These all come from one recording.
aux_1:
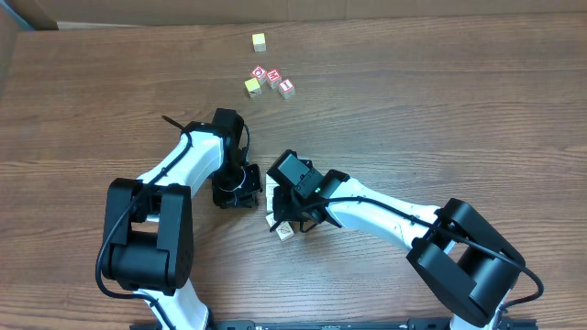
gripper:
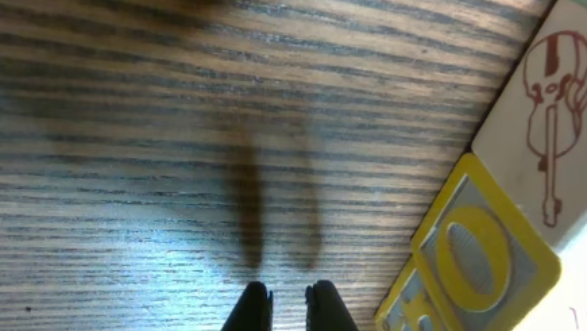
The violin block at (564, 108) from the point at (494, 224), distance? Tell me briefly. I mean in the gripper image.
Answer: Straight line: 2.3 cm.
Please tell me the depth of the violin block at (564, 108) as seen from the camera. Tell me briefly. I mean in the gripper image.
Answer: It's roughly 6.4 cm from the lens.
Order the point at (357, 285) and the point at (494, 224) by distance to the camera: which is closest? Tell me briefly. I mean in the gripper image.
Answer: The point at (494, 224), by the look of it.
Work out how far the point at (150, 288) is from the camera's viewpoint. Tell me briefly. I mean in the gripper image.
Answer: Depth: 9.5 cm.
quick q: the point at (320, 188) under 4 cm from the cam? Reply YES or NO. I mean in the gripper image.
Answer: NO
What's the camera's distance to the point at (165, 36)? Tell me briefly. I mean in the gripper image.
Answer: Somewhere near 6.0 cm.
